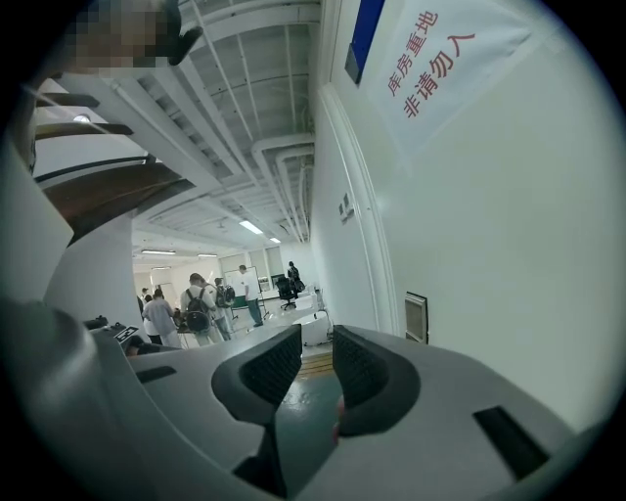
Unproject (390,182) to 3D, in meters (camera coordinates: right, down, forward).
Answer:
(0.174, -0.167, 0.303)

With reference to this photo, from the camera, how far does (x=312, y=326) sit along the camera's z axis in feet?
8.198

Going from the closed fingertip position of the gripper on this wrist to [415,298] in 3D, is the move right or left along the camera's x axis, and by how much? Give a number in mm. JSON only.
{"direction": "right", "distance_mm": 228}

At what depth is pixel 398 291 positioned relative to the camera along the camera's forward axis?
36.5 centimetres

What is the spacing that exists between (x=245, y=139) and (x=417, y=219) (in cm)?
166.3

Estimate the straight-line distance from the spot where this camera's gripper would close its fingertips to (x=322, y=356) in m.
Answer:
2.361

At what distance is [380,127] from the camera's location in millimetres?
265

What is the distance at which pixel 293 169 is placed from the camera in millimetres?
1574

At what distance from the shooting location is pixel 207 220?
2559mm

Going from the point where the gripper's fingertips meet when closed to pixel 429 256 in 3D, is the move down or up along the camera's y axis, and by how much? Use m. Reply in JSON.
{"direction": "up", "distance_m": 0.048}

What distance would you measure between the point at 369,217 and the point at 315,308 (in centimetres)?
345.3

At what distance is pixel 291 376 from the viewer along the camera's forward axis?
85 mm

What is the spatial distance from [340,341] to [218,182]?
1.967 metres

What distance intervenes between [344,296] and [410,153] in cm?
103.4

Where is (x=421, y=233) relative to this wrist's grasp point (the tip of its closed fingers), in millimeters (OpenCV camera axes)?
(211, -93, 143)

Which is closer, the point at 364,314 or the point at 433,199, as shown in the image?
the point at 433,199

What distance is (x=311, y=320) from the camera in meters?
2.588

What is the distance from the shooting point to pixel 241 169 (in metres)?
1.274

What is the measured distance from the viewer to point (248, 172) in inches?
51.05

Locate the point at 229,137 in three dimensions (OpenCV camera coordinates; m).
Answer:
(-0.639, -0.859, 0.823)

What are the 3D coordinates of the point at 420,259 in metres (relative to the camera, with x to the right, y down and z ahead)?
(0.213, 0.012, 0.266)

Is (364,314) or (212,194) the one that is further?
(212,194)

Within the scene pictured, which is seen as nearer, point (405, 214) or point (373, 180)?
point (405, 214)

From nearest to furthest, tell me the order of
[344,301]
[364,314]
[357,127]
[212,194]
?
1. [357,127]
2. [364,314]
3. [344,301]
4. [212,194]

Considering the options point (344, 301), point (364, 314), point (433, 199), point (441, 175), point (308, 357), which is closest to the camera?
point (441, 175)

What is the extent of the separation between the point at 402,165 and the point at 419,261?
20.0 centimetres

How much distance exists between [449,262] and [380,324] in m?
0.350
